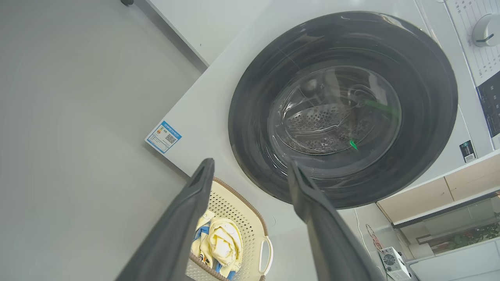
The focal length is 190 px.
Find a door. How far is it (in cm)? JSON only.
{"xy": [429, 93], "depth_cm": 36.5}
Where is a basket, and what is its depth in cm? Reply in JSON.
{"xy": [254, 218], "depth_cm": 59.4}
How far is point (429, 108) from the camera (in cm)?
37.7
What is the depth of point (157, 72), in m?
0.809
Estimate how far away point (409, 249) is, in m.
3.573
